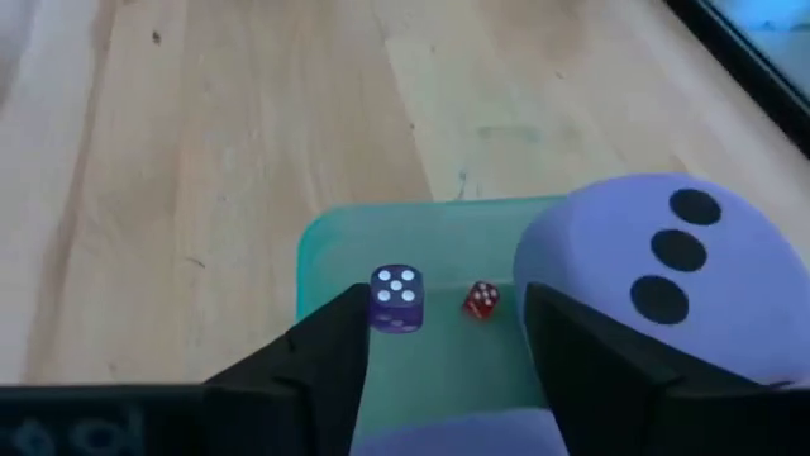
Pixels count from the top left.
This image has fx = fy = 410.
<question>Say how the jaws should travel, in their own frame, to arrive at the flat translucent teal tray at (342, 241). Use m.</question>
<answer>left: 0.044 metres, down: 0.026 metres, forward: 0.101 metres</answer>
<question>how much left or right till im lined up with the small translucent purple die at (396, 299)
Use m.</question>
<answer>left: 0.013 metres</answer>
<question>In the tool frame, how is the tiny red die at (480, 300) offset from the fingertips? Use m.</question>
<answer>right: 0.026 metres, down: 0.049 metres, forward: 0.082 metres</answer>
